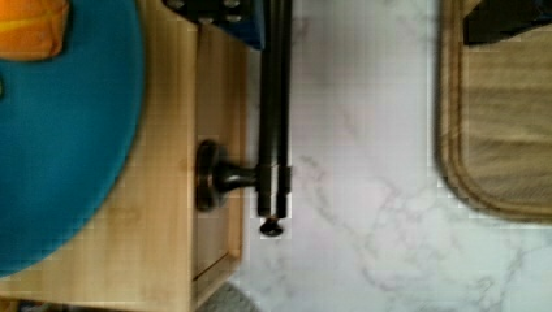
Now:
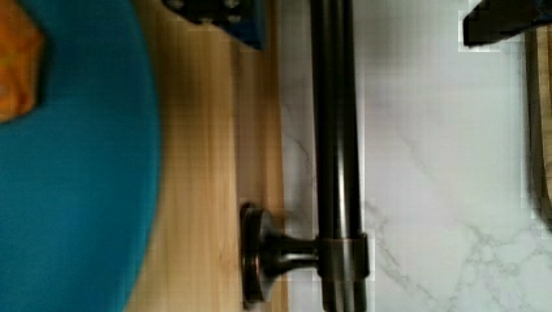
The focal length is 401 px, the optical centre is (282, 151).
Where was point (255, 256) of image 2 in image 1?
[209, 174]
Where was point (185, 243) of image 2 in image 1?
[157, 152]
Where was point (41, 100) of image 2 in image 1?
[65, 48]
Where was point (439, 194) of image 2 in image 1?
[365, 155]
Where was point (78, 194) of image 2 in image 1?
[86, 114]
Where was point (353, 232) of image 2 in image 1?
[282, 163]
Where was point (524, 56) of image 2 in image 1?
[437, 51]
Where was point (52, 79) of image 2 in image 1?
[74, 34]
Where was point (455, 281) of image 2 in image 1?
[371, 223]
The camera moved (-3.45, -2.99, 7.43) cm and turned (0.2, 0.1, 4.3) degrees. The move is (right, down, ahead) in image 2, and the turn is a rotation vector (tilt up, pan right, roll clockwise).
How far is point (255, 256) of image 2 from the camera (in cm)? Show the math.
In image 1: (209, 174)
Lens distortion: small
Without the rotation = (209, 174) rotated by (-0.2, -0.1, -4.3) degrees = (210, 181)
Parallax in y = 181 − 256 = -75 px
Pixels from centre = 181 − 151 = 30 px
Depth = (focal length × move down − pixels from centre × move ahead) ÷ parallax = (401 × (-2.99) − 30 × 7.43) ÷ (-75) = (-1198.99 − 222.9) ÷ (-75) = -1421.89 ÷ (-75) = 19.0 cm
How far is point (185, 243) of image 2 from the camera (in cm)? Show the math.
In image 1: (157, 152)
Lens distortion: small
Without the rotation = (157, 152) rotated by (-0.2, -0.1, -4.3) degrees = (157, 163)
Parallax in y = 163 − 243 = -80 px
Pixels from centre = 163 − 151 = 12 px
Depth = (focal length × move down − pixels from centre × move ahead) ÷ parallax = (401 × (-2.99) − 12 × 7.43) ÷ (-80) = (-1198.99 − 89.16) ÷ (-80) = -1288.15 ÷ (-80) = 16.1 cm
